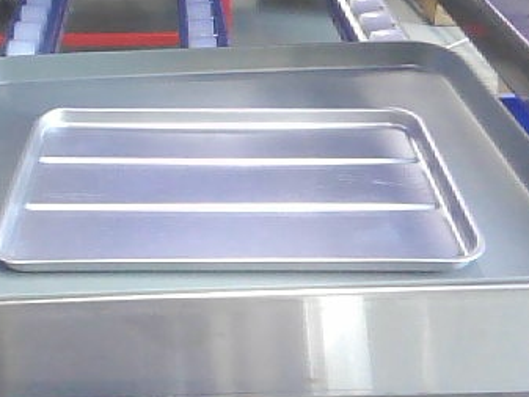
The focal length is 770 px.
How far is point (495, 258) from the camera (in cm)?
38.3
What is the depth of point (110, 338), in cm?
34.3
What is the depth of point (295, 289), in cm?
36.4
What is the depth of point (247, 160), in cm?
45.4
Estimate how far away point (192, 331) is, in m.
0.342
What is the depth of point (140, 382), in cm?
35.8
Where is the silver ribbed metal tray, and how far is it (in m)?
(88, 189), 0.433 m
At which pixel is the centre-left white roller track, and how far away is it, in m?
(38, 22), 0.678 m
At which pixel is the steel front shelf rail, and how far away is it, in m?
(364, 363), 0.353 m
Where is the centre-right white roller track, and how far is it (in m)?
(358, 11), 0.682 m
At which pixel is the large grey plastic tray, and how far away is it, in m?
(40, 168), 0.451 m
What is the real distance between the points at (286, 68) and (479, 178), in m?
0.163
